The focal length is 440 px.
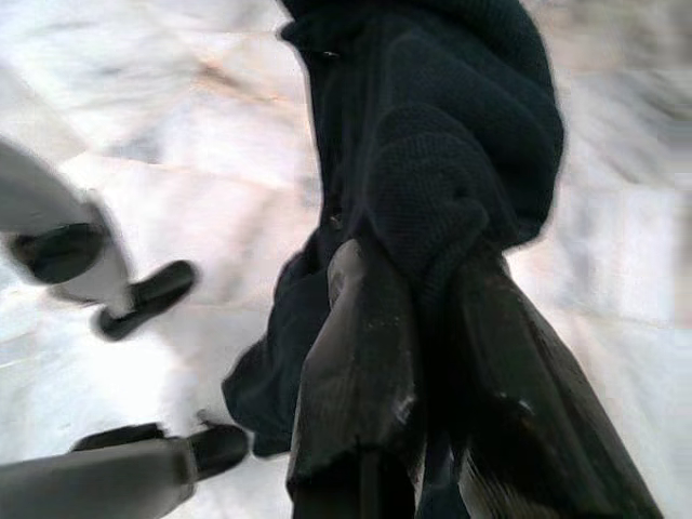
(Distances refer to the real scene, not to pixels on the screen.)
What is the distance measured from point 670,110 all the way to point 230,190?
3.220ft

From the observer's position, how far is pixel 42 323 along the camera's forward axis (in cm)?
74.0

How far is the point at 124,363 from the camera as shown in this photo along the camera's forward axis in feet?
2.37

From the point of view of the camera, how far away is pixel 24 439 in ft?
2.23

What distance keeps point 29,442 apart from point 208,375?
28.4 centimetres

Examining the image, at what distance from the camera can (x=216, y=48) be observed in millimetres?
954

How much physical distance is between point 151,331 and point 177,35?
0.65m

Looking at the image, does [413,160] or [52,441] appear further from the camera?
[52,441]

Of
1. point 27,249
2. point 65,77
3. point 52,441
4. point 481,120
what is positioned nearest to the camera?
point 481,120

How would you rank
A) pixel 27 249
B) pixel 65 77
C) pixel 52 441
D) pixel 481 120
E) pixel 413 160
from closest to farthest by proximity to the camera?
pixel 413 160
pixel 481 120
pixel 27 249
pixel 52 441
pixel 65 77

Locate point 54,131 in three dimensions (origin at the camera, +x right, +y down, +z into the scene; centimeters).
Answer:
(-58.5, -24.4, 86.4)

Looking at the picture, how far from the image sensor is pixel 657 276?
0.86m

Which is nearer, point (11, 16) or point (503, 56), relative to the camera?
point (503, 56)

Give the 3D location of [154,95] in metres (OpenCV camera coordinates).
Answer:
(-0.405, -0.332, 0.909)

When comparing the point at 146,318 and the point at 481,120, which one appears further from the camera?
the point at 146,318

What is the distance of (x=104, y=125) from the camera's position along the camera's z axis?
0.88 metres

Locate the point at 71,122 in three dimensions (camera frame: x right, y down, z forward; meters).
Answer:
(-0.556, -0.264, 0.873)

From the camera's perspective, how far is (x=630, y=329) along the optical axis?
0.82 m

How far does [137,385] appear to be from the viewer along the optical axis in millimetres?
713

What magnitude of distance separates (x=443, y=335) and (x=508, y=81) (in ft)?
0.25

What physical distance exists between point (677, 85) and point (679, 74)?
1.46 inches

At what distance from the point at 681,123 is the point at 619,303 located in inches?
18.08

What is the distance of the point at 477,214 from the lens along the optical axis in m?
0.07
